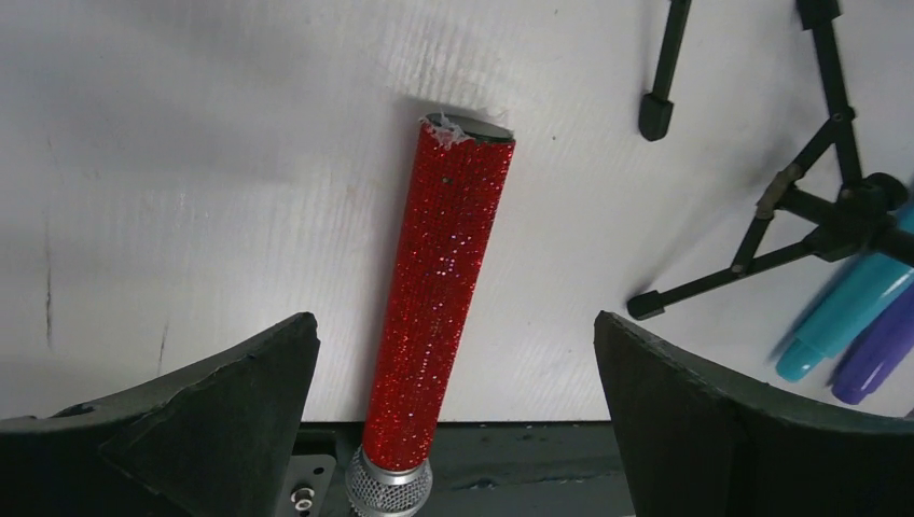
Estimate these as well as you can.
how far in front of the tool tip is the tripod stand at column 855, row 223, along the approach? 8.7 centimeters forward.
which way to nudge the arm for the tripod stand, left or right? I'm going with right.
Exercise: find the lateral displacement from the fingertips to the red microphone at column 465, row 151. 0.2 centimeters right, more or less.
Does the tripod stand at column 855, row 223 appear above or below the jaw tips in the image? In the image, the tripod stand at column 855, row 223 is above the jaw tips.
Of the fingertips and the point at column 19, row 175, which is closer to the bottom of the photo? The fingertips are nearer the bottom of the photo than the point at column 19, row 175.
